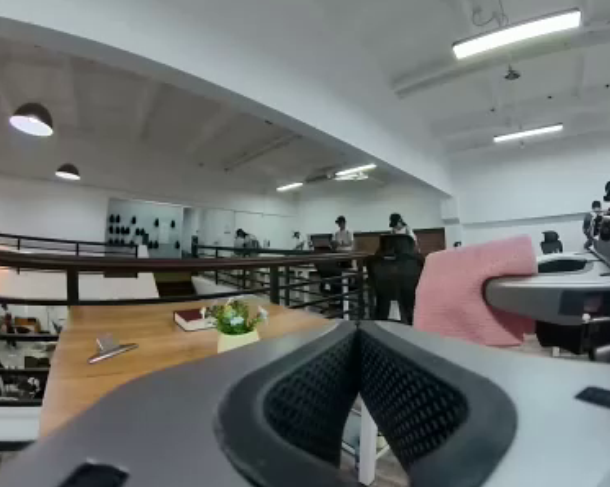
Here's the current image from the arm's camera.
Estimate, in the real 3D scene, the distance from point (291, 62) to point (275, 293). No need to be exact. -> ~1.9 meters.
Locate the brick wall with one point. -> I don't see any brick wall in this image.
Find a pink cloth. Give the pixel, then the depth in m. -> (468, 286), 0.2 meters
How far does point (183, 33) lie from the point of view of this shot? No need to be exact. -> ~1.2 meters.
